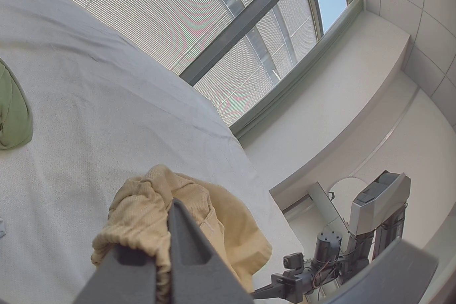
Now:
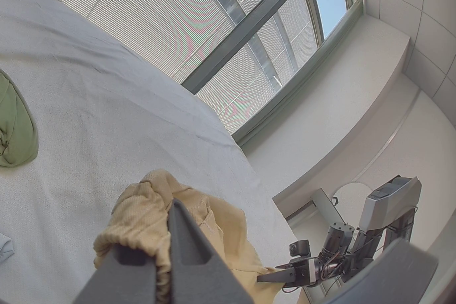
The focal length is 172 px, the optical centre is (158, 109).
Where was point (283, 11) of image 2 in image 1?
[282, 5]
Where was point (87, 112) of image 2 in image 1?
[83, 99]
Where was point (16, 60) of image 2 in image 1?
[13, 48]
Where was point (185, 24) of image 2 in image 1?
[183, 15]
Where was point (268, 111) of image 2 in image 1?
[266, 104]
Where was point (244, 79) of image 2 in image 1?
[242, 72]
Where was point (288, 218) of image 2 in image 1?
[285, 211]
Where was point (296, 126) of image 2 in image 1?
[293, 119]
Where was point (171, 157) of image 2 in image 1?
[166, 145]
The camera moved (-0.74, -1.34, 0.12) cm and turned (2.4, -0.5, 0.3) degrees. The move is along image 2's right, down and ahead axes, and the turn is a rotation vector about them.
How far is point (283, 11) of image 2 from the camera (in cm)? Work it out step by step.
In image 1: (282, 5)
Lens distortion: too large to triangulate
Depth ~ 126.8 cm
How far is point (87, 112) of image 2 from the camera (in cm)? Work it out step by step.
In image 1: (83, 99)
Lens distortion: small
Without the rotation = (83, 99) rotated by (-2.4, 0.5, -0.3) degrees = (85, 107)
Disparity in y = 107 - 112 = -5 px, too small to triangulate
Depth ~ 34.9 cm
